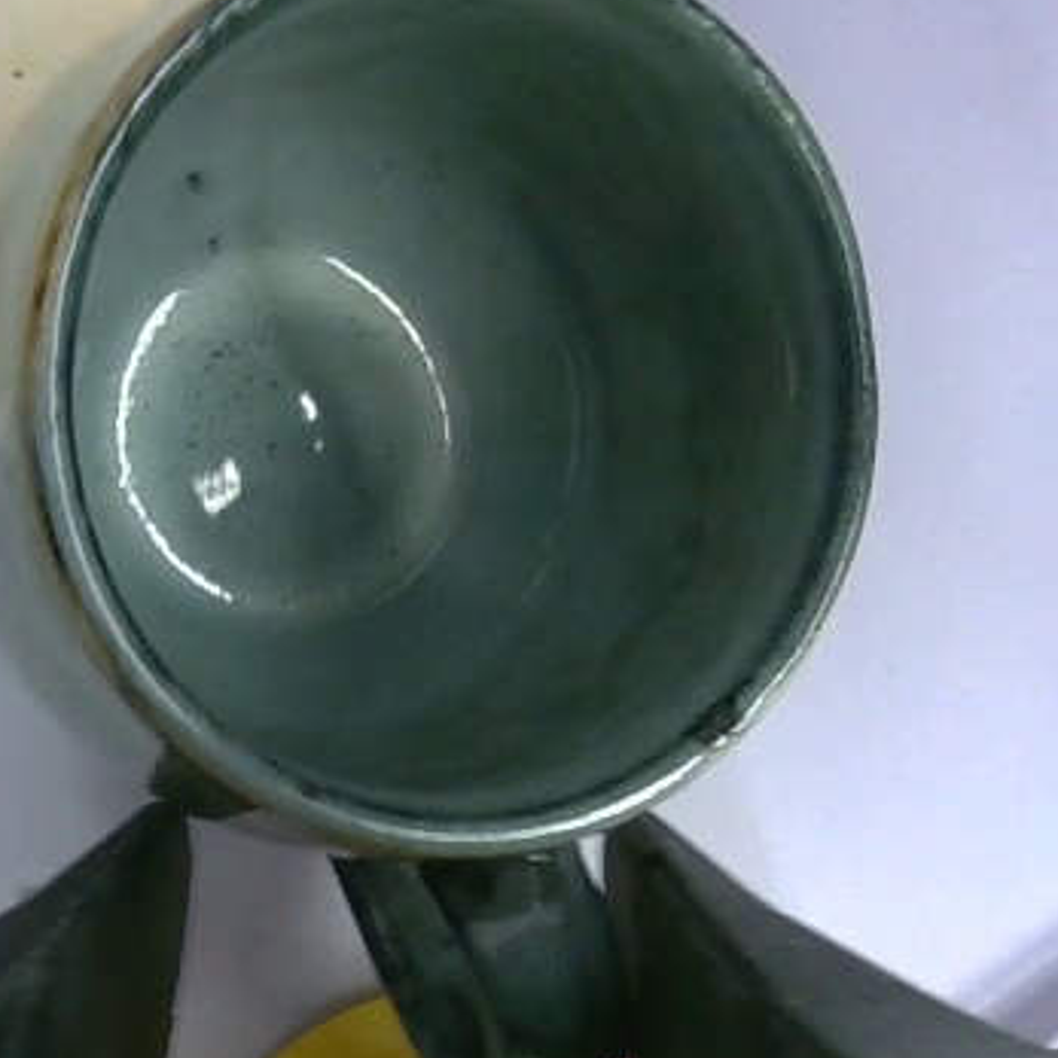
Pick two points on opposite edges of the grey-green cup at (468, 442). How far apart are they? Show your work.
Actual size: about 7.9 cm
Opposite edges: (84, 73), (752, 715)
Size in pixels = sqrt((752 - 84)^2 + (715 - 73)^2) = 926 px
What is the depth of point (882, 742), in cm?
22.6
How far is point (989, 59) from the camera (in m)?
0.212
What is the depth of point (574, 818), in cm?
11.0
